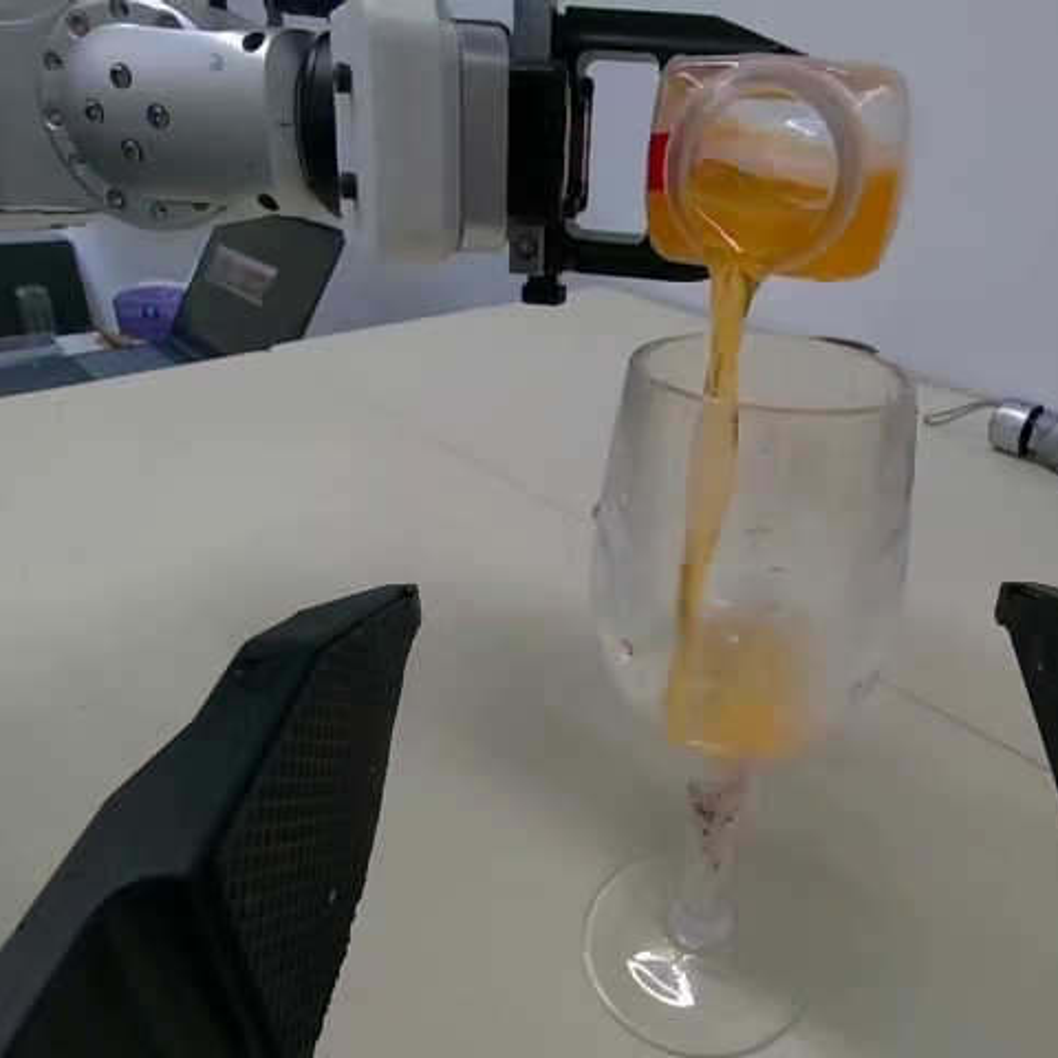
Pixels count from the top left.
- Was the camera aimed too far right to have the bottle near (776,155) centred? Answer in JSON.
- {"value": "no"}
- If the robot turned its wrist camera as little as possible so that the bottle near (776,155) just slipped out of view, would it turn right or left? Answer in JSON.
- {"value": "left"}
